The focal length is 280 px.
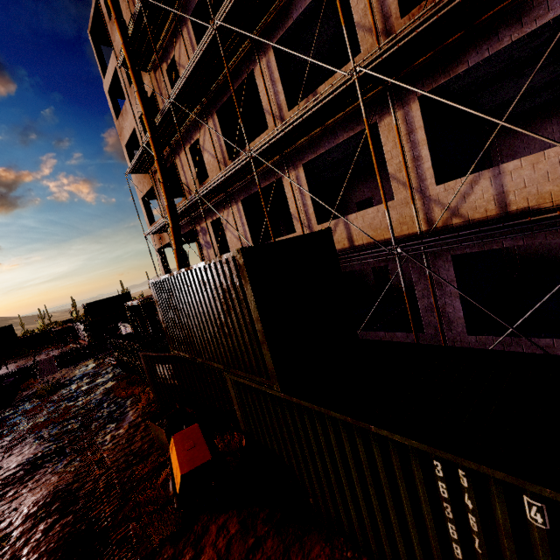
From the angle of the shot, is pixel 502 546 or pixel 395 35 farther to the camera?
pixel 395 35

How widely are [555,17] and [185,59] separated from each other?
13562 millimetres

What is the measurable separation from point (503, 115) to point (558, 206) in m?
10.4

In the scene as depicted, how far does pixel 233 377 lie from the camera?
6250 millimetres

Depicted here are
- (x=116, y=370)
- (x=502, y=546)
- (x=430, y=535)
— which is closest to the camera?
(x=502, y=546)

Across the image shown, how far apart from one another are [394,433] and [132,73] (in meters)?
15.8

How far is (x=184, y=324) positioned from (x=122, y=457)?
195 inches

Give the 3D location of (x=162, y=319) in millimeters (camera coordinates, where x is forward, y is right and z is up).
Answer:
(9453, -3973, -1344)

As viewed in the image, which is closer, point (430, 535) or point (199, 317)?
point (430, 535)

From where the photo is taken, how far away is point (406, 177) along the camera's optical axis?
7.28 meters

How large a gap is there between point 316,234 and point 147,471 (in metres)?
7.92

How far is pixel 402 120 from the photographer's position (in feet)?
23.7

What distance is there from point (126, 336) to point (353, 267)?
16455 millimetres

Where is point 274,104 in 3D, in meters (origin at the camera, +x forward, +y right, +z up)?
(10.05, -0.20, 6.30)

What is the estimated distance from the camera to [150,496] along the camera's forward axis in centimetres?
680

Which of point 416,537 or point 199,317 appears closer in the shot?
point 416,537

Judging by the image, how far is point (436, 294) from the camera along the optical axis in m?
7.77

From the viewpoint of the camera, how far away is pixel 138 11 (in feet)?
38.4

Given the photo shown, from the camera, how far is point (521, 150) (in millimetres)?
14469

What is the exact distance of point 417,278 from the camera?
26.3ft

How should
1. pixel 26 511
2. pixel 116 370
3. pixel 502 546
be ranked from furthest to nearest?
pixel 116 370 > pixel 26 511 > pixel 502 546

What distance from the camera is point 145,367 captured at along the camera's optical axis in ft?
36.5

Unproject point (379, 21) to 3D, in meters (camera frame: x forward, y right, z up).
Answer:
(7.02, 2.49, 6.49)
